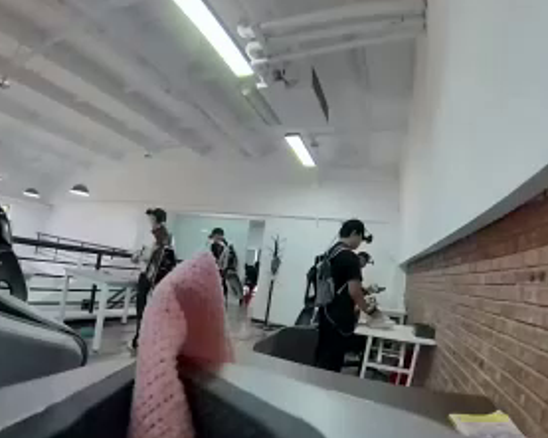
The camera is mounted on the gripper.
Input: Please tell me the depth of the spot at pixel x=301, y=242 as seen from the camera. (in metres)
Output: 5.905 metres
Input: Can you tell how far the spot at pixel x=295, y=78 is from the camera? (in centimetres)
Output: 291.7 centimetres
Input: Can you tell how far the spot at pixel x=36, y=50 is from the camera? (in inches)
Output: 101.2 inches
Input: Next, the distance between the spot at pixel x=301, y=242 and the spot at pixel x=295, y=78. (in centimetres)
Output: 352.0 centimetres
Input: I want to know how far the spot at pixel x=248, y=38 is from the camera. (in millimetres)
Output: 2231 millimetres
